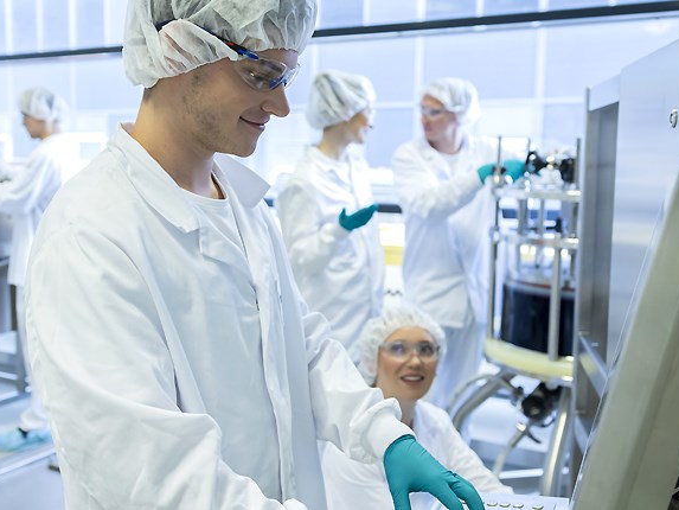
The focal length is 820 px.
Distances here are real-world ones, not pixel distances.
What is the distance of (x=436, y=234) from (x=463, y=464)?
4.43 ft

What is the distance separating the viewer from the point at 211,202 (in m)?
1.16

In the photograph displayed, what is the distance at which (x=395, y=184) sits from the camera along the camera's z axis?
3.19 m

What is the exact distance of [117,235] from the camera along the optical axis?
0.98 metres

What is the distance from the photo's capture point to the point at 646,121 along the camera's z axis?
1137mm

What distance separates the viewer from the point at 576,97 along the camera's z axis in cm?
339

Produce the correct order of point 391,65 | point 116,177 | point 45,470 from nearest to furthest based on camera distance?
point 116,177 < point 45,470 < point 391,65

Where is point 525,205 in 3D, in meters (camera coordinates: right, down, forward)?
(0.49, -0.13, 2.20)

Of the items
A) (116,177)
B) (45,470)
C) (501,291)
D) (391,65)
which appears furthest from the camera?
(391,65)

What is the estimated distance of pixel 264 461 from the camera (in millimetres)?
1159

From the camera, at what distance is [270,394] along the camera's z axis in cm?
115

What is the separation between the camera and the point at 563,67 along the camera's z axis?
11.2ft

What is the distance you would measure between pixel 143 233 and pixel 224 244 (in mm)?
128

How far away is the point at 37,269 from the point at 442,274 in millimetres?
2202

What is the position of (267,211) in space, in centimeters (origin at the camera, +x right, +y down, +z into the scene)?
(-12, -7, 138)

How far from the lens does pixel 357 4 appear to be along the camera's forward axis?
12.2 ft

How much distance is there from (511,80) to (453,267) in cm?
97

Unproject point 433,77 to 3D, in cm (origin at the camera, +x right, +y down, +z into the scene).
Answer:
(42, -79, 366)

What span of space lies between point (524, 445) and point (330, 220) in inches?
48.4

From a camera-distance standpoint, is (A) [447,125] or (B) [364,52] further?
(B) [364,52]

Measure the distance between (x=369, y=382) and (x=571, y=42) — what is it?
1.91m

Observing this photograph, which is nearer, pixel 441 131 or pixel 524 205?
pixel 524 205

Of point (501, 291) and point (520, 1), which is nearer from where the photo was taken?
point (501, 291)
